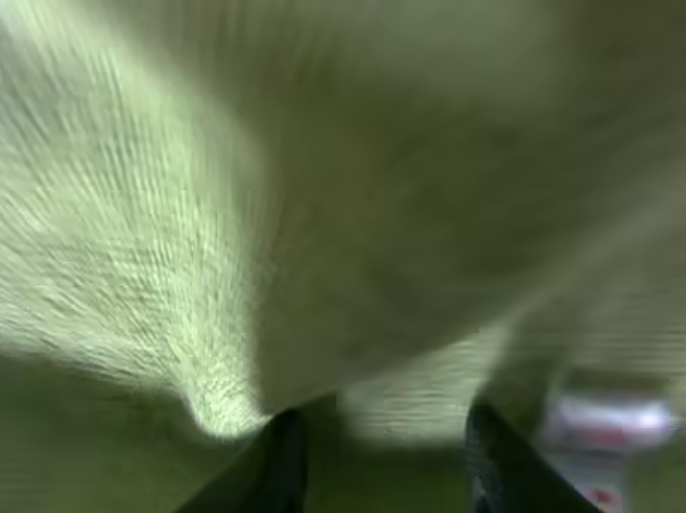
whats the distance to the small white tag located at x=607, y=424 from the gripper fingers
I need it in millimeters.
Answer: 50
